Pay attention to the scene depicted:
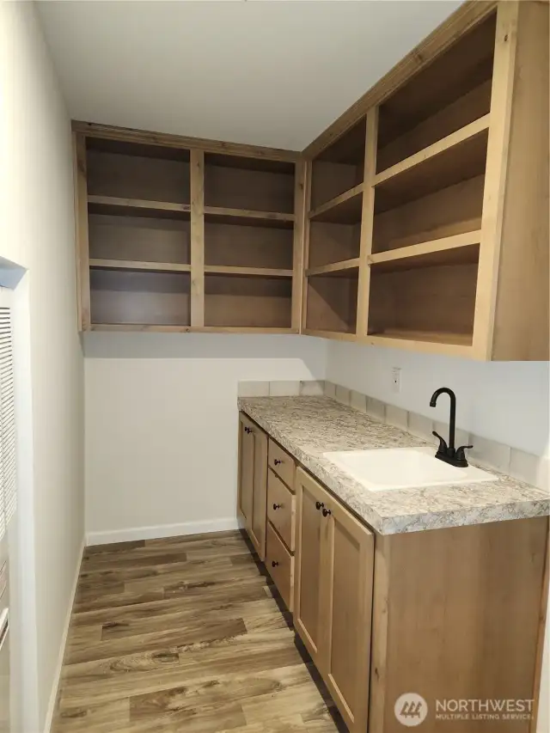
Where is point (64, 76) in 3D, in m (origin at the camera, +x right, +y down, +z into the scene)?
(-0.87, -1.20, 1.88)

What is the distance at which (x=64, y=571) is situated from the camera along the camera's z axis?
2.06 m

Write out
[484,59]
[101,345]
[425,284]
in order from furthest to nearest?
[101,345] → [425,284] → [484,59]

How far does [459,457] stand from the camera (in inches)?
68.9

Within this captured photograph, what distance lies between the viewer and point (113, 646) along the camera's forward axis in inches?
80.7

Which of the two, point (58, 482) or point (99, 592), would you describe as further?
point (99, 592)

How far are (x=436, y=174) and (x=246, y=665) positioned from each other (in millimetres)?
2215

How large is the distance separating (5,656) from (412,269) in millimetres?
2189

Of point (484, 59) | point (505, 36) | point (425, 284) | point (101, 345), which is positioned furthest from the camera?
point (101, 345)

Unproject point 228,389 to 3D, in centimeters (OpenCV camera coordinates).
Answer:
(-32, 16, 308)

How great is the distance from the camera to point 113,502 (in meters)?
2.95

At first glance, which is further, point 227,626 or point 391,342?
point 227,626

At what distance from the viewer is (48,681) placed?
1.67 m

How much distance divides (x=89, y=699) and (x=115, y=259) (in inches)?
87.0

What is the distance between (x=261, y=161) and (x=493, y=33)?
153 cm

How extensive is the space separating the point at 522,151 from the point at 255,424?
6.17 ft

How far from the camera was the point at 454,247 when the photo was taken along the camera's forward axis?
4.89 ft

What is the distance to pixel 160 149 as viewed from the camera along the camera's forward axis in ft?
8.33

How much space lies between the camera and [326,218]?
8.79 feet

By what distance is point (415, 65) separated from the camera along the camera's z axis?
1664mm

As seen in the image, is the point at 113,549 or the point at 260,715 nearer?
the point at 260,715

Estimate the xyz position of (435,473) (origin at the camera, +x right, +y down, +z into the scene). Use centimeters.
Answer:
(64, 42, 180)

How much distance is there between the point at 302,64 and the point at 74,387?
5.95 feet
